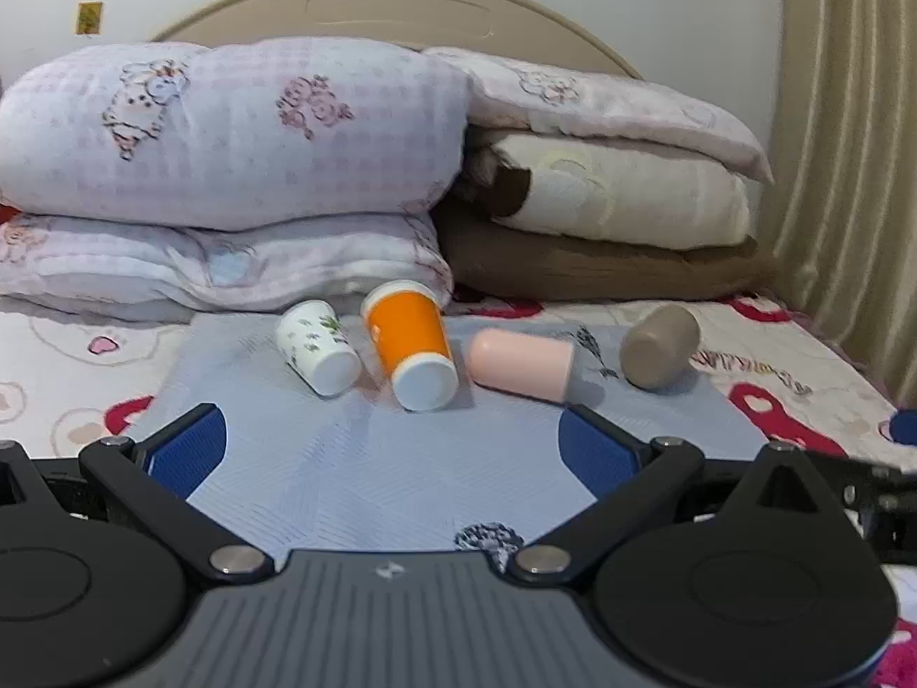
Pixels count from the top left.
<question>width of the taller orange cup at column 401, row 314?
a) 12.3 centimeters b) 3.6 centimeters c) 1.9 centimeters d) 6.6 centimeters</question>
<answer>d) 6.6 centimeters</answer>
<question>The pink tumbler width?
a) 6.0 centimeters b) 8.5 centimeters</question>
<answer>a) 6.0 centimeters</answer>
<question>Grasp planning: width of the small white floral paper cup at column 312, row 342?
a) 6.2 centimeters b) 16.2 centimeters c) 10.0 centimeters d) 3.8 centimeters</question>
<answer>a) 6.2 centimeters</answer>
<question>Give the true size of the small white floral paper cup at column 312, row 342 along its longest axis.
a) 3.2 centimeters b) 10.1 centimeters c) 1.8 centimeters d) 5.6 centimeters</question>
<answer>b) 10.1 centimeters</answer>
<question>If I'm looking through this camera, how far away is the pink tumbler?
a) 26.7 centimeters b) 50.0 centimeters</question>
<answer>b) 50.0 centimeters</answer>
